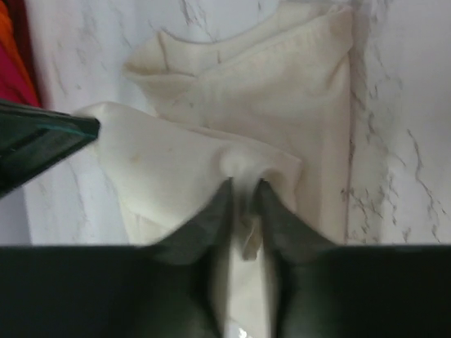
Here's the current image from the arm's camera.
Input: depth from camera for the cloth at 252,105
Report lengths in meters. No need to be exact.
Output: 0.23 meters
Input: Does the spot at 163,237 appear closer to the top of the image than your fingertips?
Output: no
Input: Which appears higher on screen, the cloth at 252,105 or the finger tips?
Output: the cloth at 252,105
